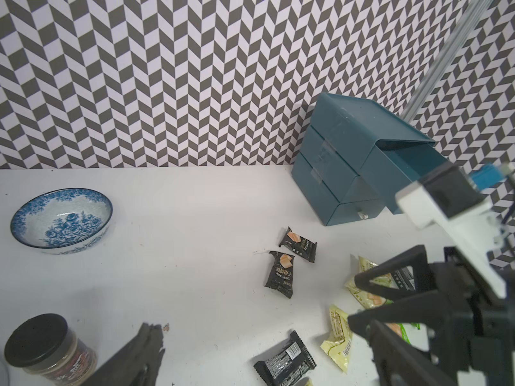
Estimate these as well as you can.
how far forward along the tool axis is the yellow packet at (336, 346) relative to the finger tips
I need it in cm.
15cm

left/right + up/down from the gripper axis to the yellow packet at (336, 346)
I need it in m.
Right 0.13m / down 0.26m

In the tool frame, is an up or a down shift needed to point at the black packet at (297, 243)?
Down

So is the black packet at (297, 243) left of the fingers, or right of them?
Right

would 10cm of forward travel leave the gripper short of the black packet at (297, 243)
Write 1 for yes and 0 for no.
1

